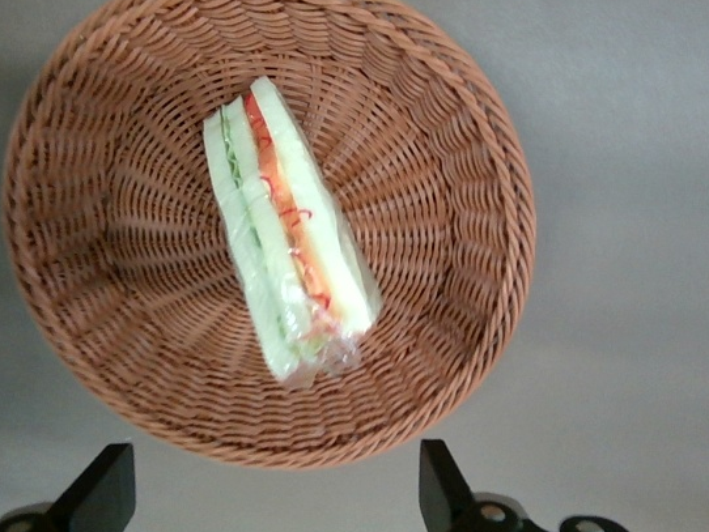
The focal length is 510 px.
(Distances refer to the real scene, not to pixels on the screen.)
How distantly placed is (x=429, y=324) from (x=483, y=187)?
0.326 feet

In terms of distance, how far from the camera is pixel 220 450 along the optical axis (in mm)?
325

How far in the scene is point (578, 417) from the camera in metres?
0.382

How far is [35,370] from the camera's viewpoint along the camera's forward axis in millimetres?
372

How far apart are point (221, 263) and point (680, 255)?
0.300m

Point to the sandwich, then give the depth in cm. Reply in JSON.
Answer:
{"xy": [287, 228], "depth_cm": 22.9}

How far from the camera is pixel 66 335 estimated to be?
0.986ft

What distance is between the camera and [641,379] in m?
0.369

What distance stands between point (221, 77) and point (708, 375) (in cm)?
38.8

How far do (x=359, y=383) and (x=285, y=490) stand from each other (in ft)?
0.442

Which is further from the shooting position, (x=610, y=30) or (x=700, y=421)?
(x=700, y=421)

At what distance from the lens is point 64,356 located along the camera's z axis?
306mm

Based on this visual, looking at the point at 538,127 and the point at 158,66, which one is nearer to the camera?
the point at 158,66

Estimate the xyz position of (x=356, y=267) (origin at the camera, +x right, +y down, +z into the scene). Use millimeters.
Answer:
(1, 1, 228)

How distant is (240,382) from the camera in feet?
1.158

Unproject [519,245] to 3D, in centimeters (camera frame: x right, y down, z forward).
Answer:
(8.9, -1.1, 27.3)

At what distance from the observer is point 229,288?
0.326 m

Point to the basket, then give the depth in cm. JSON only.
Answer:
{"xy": [71, 103], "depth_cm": 25.9}

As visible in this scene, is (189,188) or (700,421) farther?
(700,421)
